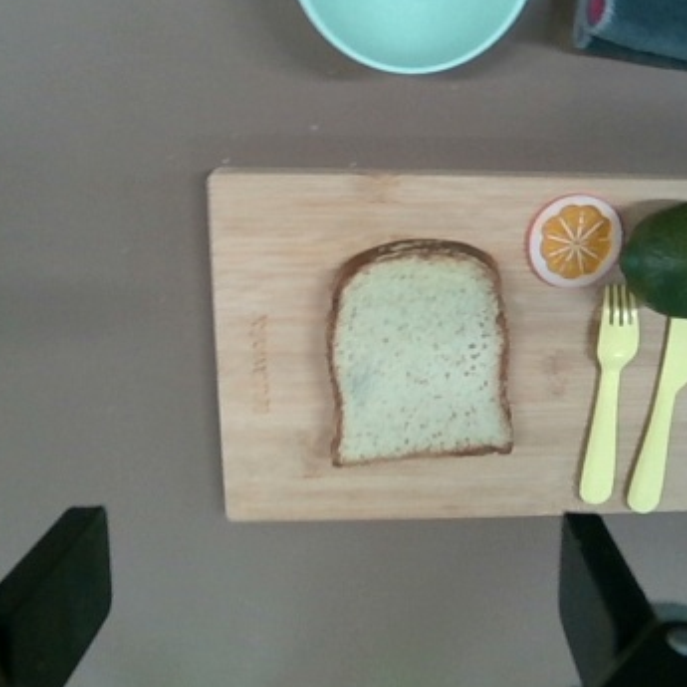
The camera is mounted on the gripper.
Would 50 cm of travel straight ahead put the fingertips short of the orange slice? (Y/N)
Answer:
N
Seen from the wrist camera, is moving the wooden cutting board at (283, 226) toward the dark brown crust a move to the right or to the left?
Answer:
Right
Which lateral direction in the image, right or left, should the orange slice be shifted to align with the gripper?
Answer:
Left
